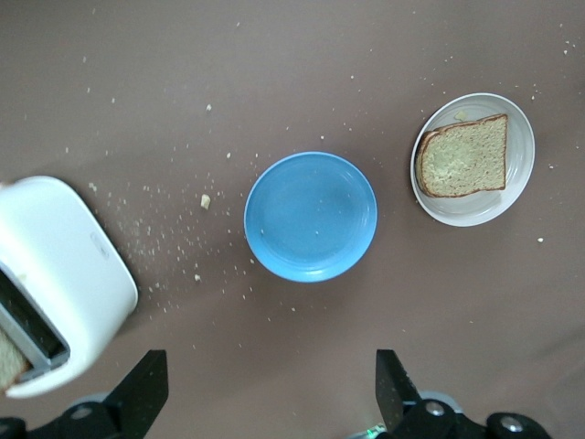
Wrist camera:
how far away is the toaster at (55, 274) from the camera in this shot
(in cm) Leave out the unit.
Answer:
37.5
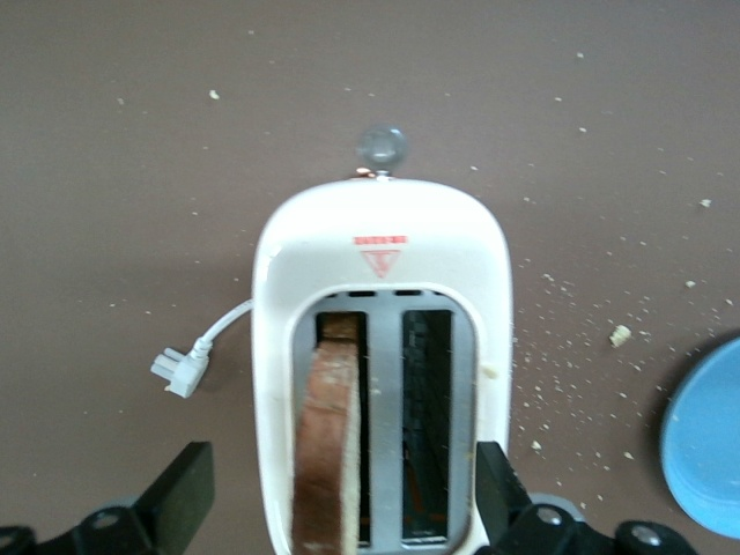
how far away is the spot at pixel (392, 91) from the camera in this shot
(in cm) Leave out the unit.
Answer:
34.8
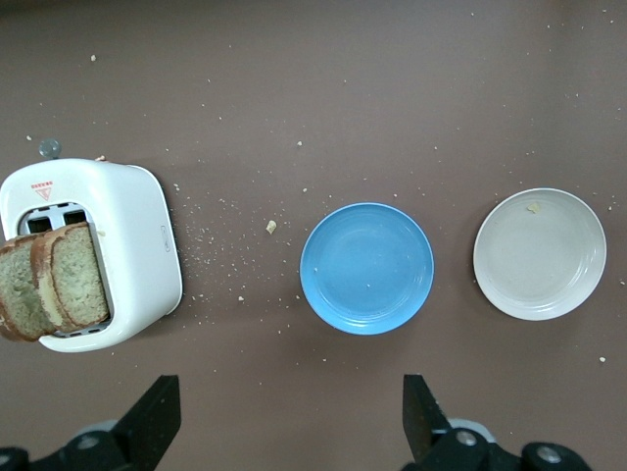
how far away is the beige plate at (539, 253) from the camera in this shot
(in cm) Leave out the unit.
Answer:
57.5
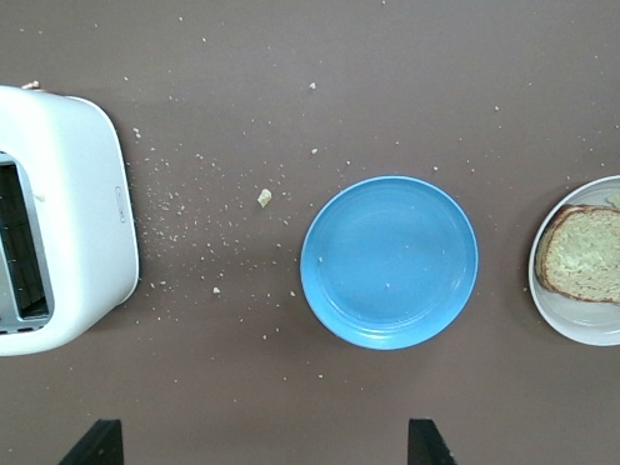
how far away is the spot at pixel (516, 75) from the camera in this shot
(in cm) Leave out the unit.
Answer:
53.4
